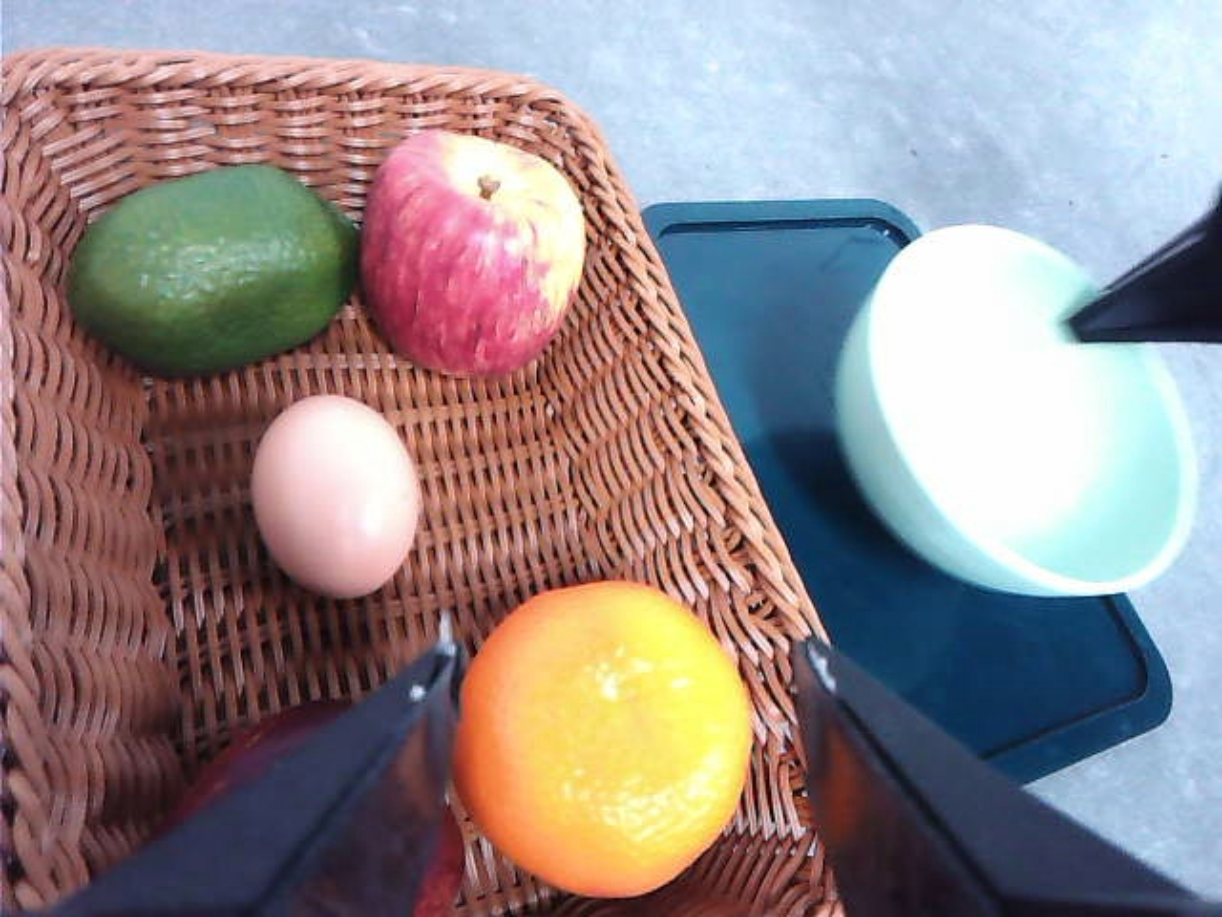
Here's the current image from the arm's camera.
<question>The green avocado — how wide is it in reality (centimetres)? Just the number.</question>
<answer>5.4</answer>
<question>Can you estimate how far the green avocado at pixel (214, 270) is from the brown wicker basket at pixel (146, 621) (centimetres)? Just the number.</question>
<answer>9.7</answer>
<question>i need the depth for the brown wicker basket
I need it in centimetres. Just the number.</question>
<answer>23.1</answer>
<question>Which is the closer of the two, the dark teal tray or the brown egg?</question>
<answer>brown egg</answer>
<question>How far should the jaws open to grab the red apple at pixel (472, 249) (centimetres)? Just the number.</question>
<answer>6.7</answer>
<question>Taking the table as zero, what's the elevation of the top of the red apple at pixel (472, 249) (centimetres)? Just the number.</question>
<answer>8.2</answer>
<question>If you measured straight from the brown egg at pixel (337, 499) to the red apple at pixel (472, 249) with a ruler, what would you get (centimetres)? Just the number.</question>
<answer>8.2</answer>
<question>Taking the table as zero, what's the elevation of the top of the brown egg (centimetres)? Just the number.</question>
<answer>5.1</answer>
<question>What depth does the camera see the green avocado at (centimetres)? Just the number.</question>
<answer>24.2</answer>
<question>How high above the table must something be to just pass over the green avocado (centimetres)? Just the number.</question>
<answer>6.6</answer>
